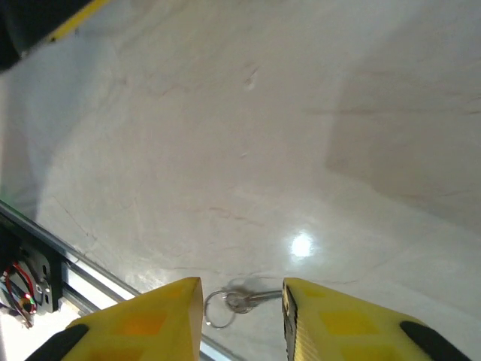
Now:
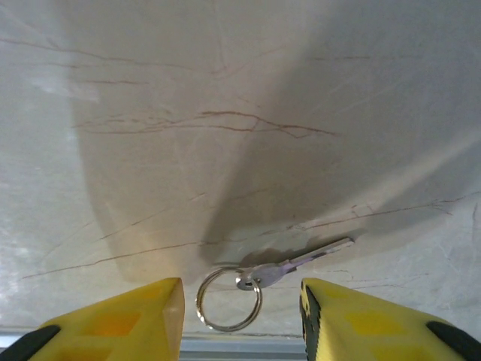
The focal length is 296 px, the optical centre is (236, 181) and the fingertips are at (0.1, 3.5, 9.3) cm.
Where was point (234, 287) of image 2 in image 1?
[225, 305]
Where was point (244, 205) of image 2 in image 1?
[227, 254]
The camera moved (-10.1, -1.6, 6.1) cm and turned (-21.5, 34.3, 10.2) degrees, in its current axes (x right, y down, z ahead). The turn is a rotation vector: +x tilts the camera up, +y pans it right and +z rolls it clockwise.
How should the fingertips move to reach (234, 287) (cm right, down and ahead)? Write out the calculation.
Match in image 1: (225, 305)
Lens distortion: small
Corrected for the turn = (225, 305) rotated by (21.5, -34.3, -10.2) degrees = (45, 214)
Disparity in x = 45 - 234 = -189 px
Pixels from centre = 45 - 236 = -191 px
Depth = (focal length * move right - pixels from centre * move ahead) / disparity = (296 * (-10.1) - (-191) * 6.1) / (-189) = (-2989.6 - (-1165.1)) / (-189) = -1824.5 / (-189) = 9.7 cm
Right of the camera = (x - centre x) * depth / focal length = (234 - 236) * 9.7 / 296 = -0.1 cm
Down from the camera = (y - centre y) * depth / focal length = (287 - 181) * 9.7 / 296 = 3.5 cm
From the fingertips = (right, down, depth) - fingertips = (-0.1, 3.5, 9.7) - (0.1, 3.5, 9.3) = (-0.2, 0.0, 0.4) cm
If I closed now, would that point be between the fingertips? yes
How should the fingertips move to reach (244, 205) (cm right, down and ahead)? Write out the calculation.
Match in image 1: (227, 254)
Lens distortion: small
Corrected for the turn = (227, 254) rotated by (21.5, -34.3, -10.2) degrees = (29, 161)
Disparity in x = 29 - 244 = -215 px
Pixels from centre = 29 - 236 = -207 px
Depth = (focal length * move right - pixels from centre * move ahead) / disparity = (296 * (-10.1) - (-207) * 6.1) / (-215) = (-2989.6 - (-1262.7)) / (-215) = -1726.9 / (-215) = 8.0 cm
Right of the camera = (x - centre x) * depth / focal length = (244 - 236) * 8.0 / 296 = 0.2 cm
Down from the camera = (y - centre y) * depth / focal length = (205 - 181) * 8.0 / 296 = 0.6 cm
From the fingertips = (right, down, depth) - fingertips = (0.2, 0.6, 8.0) - (0.1, 3.5, 9.3) = (0.1, -2.9, -1.3) cm
If I closed now, would that point be between the fingertips? no
